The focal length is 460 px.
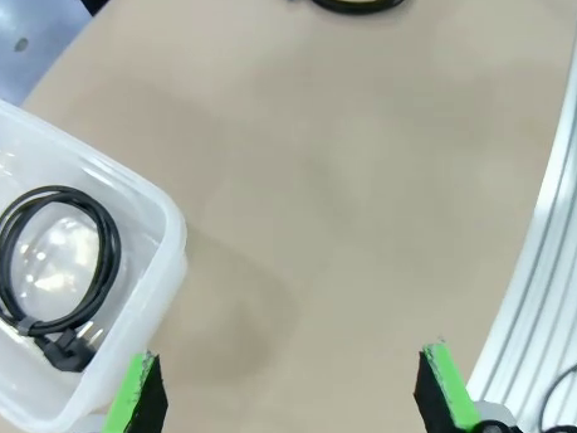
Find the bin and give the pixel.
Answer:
[162, 232]

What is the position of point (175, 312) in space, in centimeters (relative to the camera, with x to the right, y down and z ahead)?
(-10.6, 8.9, 40.9)

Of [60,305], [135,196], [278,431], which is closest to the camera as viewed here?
[135,196]

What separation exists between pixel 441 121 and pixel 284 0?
25.3cm

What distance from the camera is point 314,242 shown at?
1.405 ft

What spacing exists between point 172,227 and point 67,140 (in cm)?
12.9

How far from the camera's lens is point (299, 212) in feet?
1.442

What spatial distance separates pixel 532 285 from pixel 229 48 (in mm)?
499

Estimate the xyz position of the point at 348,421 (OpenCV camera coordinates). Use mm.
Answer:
(53, 179, 370)

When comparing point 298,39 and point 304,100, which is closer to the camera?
point 304,100

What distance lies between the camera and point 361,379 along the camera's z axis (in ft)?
1.254

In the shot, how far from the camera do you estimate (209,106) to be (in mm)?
487

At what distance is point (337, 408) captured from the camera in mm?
374

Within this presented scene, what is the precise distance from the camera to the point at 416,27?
0.521m

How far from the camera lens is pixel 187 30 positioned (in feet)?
1.736

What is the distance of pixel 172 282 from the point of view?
368mm

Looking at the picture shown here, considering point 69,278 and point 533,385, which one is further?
point 533,385

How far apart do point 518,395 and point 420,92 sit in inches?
15.73
